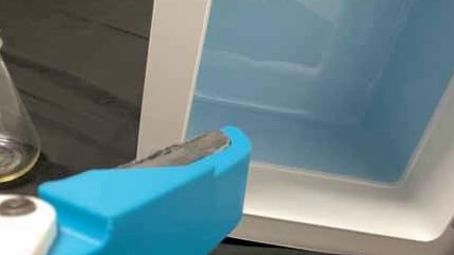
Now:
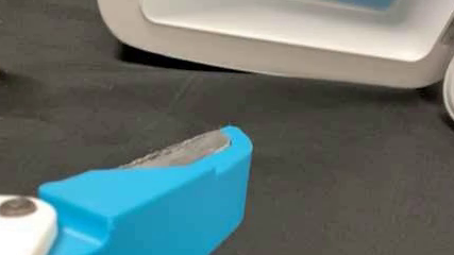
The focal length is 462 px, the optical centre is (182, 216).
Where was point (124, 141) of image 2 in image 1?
out of view
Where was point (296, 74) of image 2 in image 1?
[318, 248]
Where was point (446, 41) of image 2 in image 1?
out of view
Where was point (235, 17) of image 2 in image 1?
[260, 196]
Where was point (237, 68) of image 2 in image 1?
[263, 241]
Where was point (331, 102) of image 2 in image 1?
out of view
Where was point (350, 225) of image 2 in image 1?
out of view
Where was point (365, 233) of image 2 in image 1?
out of view
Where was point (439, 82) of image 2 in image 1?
out of view
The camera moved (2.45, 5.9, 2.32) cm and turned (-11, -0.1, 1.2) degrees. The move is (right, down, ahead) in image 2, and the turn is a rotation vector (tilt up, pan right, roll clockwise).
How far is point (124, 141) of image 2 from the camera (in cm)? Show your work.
Match in image 1: out of view, so can't triangulate
Depth ≈ 28.7 cm
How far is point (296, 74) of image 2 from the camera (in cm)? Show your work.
Match in image 1: (318, 248)
Lens distortion: small
Without the rotation = (318, 248) rotated by (11, 0.1, -1.2) degrees = (319, 156)
Disparity in y = 156 − 74 = 82 px
Pixels from centre = 156 − 216 = -60 px
Depth = (focal length × move down − pixels from centre × move ahead) ÷ disparity = (462 × 5.9 − (-60) × 2.32) ÷ 82 = (2725.8 − (-139.2)) ÷ 82 = 2865 ÷ 82 = 34.9 cm
